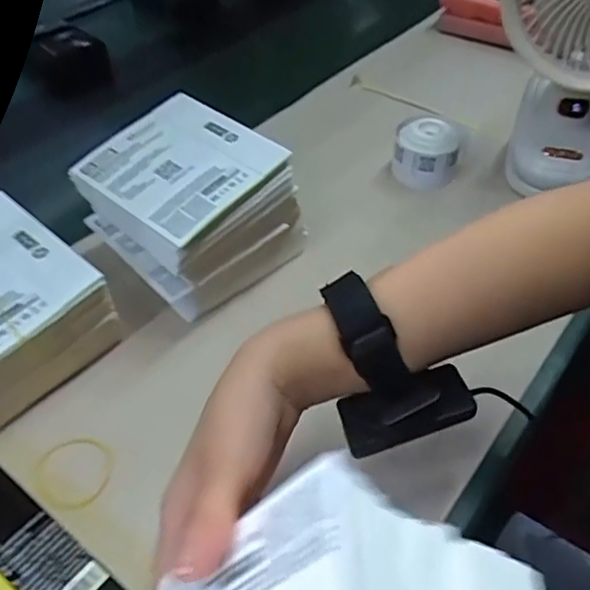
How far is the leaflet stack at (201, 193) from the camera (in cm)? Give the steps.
Opposite edges: (122, 259), (286, 147)
Real size: about 15.2 cm
Apparent size = sqrt((286 - 122)^2 + (259 - 147)^2) = 199 px
Focal length: about 600 px
Depth = focal length * real size / apparent size = 600 * 15.2 / 199 = 45.8 cm
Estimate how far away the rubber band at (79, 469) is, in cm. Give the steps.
Opposite edges: (34, 474), (111, 474)
Real size: about 4.7 cm
Apparent size = 111 - 34 = 77 px
Depth = focal length * real size / apparent size = 600 * 4.7 / 77 = 36.6 cm
